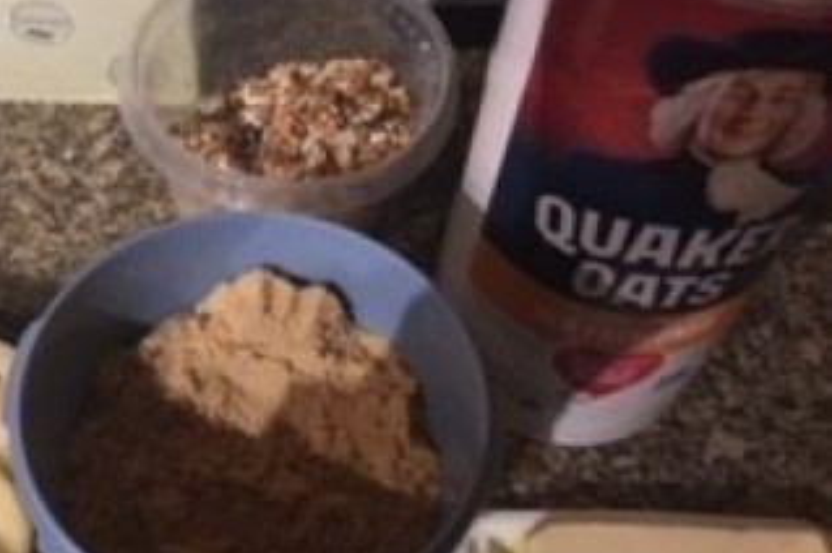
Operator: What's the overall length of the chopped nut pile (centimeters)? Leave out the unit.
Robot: 9.5
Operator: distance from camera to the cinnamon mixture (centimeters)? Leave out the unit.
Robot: 91.5
